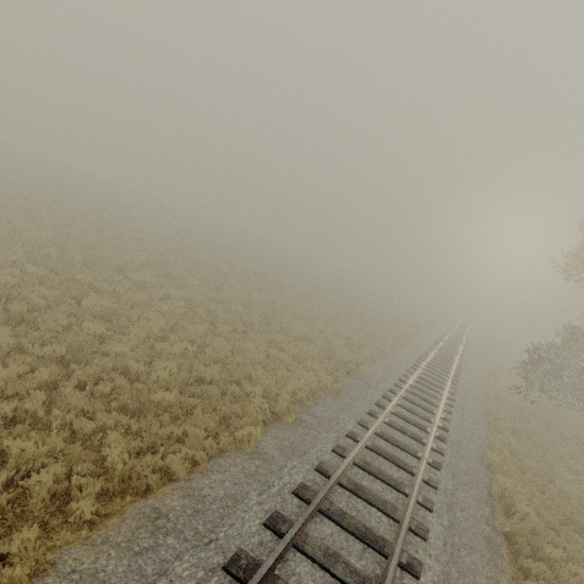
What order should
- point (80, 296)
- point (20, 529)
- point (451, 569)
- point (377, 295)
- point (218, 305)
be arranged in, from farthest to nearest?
point (377, 295) > point (218, 305) > point (80, 296) > point (451, 569) > point (20, 529)

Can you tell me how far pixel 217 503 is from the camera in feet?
21.0

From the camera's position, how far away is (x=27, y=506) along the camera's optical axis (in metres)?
5.37

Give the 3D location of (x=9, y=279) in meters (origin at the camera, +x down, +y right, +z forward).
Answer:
(-0.31, -8.40, 12.24)

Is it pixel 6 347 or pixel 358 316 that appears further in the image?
pixel 358 316

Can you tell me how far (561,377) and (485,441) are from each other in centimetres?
855

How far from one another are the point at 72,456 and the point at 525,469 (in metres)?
14.3

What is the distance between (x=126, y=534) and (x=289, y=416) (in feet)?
16.7

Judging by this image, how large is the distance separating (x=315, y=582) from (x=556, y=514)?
31.0ft

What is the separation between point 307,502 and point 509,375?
3060cm

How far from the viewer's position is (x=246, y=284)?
26752 millimetres

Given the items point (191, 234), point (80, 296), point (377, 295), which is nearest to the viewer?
point (80, 296)

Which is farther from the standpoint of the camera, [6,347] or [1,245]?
[1,245]

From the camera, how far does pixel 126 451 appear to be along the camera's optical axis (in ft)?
23.8

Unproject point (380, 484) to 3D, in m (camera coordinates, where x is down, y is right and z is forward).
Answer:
(4.27, 1.97, 8.36)

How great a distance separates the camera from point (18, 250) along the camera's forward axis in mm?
15227

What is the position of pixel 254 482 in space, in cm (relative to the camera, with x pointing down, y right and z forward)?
(359, -69, 721)

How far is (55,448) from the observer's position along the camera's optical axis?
699 cm

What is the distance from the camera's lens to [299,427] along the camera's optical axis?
9.88 meters

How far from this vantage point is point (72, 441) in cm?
744
